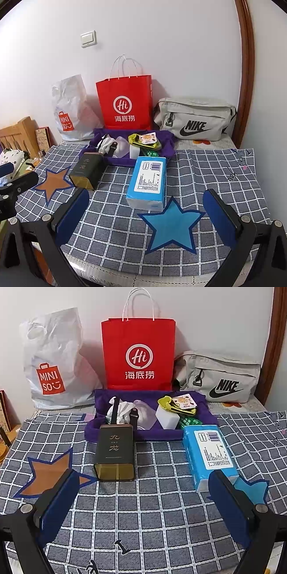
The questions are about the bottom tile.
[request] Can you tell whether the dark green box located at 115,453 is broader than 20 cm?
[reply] no
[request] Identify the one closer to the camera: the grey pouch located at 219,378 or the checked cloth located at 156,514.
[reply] the checked cloth
